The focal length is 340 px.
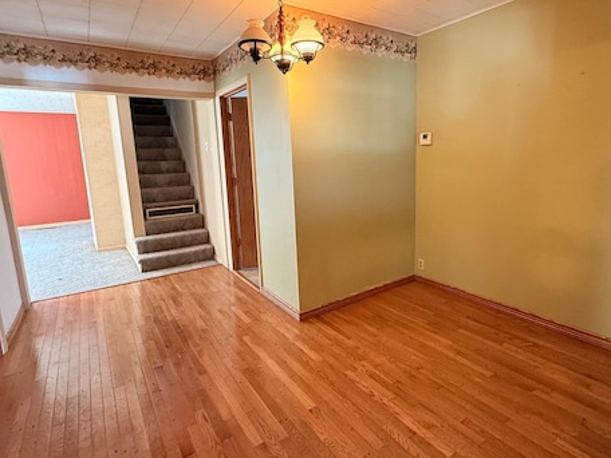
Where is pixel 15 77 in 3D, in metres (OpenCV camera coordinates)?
(-2.52, -1.34, 3.06)

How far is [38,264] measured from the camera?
498cm

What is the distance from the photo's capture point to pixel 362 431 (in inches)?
70.3

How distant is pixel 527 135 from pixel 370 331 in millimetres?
1942

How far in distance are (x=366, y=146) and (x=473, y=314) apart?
1729 mm

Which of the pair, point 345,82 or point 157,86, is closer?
point 345,82

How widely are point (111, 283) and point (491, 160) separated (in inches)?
166

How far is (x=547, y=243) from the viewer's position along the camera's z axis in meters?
2.52

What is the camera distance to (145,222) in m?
4.87

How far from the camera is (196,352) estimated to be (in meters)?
2.61

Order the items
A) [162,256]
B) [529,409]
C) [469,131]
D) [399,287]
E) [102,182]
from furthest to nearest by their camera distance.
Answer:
[102,182]
[162,256]
[399,287]
[469,131]
[529,409]

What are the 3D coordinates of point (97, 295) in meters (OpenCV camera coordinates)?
(-2.21, 0.69, 3.82)

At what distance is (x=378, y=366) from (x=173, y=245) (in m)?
3.44

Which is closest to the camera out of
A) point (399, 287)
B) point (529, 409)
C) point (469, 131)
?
point (529, 409)

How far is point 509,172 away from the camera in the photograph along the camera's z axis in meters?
2.66

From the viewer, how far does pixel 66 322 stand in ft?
10.6

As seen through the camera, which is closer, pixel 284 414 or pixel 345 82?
pixel 284 414

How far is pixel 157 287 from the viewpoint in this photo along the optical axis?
3956mm

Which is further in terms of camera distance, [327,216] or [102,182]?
[102,182]

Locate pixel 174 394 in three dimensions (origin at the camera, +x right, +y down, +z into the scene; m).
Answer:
(-0.78, 0.99, 2.16)

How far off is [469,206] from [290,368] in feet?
6.75

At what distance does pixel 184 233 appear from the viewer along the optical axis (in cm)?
485

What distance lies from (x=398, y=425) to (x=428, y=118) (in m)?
2.61
